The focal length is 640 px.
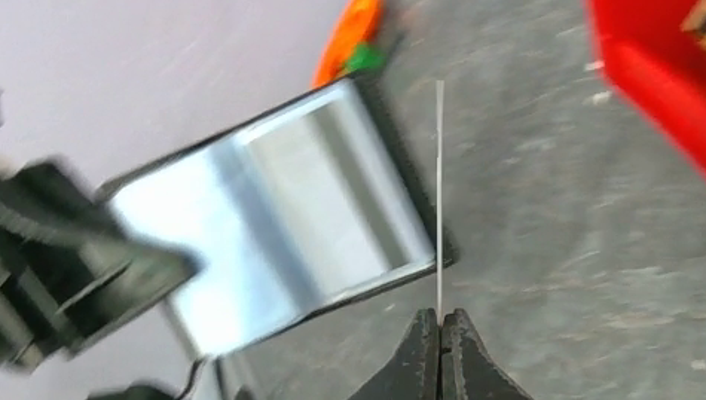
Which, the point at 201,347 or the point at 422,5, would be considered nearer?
the point at 201,347

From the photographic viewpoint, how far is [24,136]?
790 mm

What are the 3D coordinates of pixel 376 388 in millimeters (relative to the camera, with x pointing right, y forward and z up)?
(4, 95, -28)

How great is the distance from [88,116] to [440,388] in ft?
2.583

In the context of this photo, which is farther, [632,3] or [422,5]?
[422,5]

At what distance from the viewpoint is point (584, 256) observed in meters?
0.305

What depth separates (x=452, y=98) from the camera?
493mm

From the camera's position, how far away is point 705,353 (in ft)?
0.744

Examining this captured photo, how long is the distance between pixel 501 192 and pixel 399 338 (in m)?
0.130

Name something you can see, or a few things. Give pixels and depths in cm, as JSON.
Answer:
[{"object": "open holder", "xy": [275, 210], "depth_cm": 31.8}]

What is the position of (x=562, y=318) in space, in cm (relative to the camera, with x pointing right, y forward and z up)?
(10.4, 30.5, -5.9)

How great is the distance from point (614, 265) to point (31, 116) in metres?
0.705

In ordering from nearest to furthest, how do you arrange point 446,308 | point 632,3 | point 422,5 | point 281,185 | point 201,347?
1. point 632,3
2. point 281,185
3. point 201,347
4. point 446,308
5. point 422,5

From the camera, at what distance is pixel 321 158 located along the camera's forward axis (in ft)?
1.013

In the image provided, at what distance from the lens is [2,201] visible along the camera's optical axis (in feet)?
1.147

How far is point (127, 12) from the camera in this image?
0.801 meters

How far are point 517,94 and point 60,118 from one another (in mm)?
584

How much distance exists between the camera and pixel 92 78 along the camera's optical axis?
80.2 cm
